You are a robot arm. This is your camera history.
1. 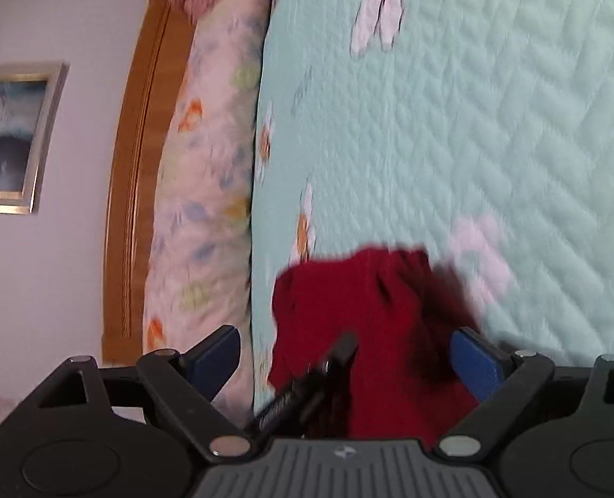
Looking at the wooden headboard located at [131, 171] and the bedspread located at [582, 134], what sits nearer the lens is the bedspread.
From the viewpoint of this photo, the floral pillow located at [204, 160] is 89.4 centimetres away.
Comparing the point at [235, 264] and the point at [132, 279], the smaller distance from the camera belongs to the point at [235, 264].
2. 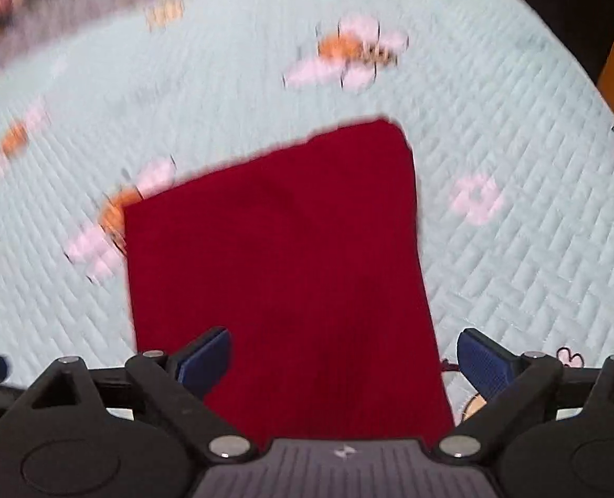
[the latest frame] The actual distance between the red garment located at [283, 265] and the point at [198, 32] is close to 43.3 centimetres.
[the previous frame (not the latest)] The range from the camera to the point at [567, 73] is 10.3 centimetres.
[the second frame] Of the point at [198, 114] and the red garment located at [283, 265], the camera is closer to the red garment located at [283, 265].
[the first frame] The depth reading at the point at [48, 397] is 6.9 centimetres.
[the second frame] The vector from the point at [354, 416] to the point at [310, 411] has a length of 2.6 centimetres.
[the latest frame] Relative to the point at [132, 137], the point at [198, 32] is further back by 11.9 centimetres.
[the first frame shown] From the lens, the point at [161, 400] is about 7.2 centimetres away.
